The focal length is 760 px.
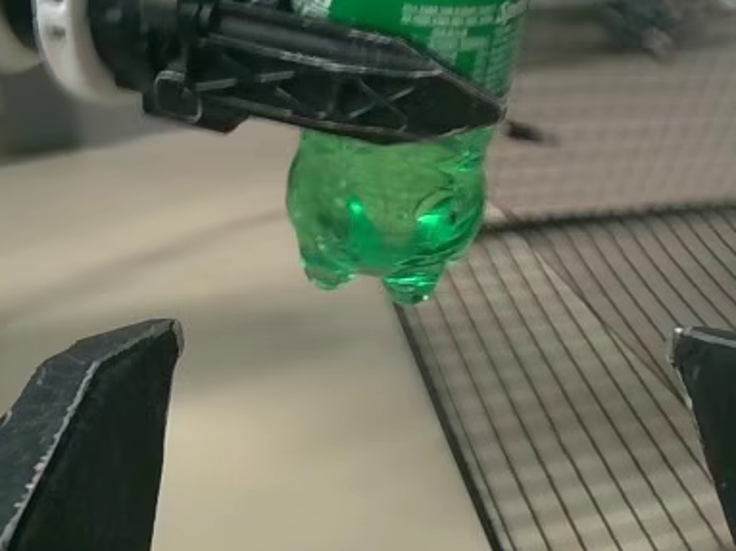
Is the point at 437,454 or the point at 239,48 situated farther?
the point at 437,454

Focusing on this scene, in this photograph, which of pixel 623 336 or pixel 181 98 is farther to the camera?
pixel 623 336

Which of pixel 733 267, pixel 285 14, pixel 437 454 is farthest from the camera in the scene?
pixel 733 267

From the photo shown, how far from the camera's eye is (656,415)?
12.46 inches

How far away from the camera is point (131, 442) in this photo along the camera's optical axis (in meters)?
0.081

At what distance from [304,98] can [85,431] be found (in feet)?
0.446

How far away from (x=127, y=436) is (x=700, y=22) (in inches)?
26.27

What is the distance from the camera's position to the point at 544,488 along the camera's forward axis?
28.6 centimetres

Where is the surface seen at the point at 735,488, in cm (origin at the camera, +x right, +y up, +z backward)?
(4.3, -2.5, -8.8)

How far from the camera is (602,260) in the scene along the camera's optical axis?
394 millimetres

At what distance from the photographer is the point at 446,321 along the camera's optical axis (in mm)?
352

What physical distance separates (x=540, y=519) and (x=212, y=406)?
0.439ft

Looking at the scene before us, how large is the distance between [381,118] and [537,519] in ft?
0.540

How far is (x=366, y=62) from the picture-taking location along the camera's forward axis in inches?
7.13

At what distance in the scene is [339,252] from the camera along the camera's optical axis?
0.230 m

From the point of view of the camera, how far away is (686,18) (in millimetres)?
614

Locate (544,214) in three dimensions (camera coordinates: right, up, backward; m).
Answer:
(0.098, 0.034, -0.420)

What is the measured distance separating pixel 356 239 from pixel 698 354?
135 mm

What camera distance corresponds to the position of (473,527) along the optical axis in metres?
0.272

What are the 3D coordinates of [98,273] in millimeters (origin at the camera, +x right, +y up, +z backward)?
(-129, 1, -361)

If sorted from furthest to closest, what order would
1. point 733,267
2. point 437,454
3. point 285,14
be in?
point 733,267 → point 437,454 → point 285,14

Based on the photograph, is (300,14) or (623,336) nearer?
(300,14)

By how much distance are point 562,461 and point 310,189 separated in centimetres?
15.3
